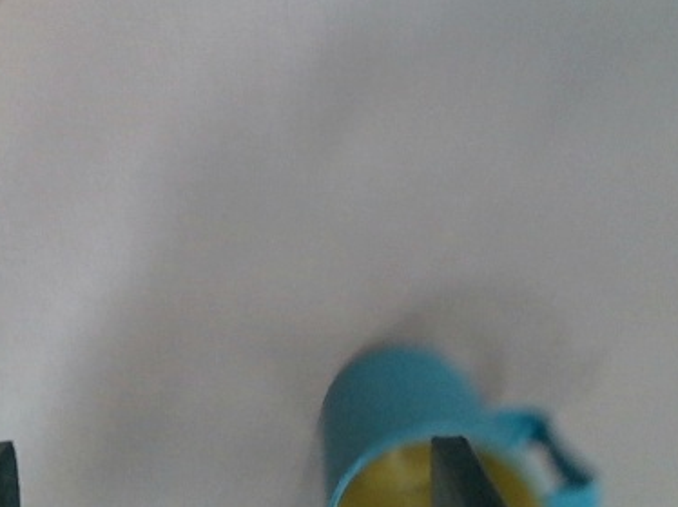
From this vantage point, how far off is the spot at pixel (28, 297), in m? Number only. 0.331
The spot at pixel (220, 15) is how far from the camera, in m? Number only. 0.310
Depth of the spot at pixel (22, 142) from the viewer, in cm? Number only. 31.6
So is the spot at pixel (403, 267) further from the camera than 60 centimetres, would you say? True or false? False
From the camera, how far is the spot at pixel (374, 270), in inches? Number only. 13.4
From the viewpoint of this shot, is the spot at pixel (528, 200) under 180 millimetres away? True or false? False
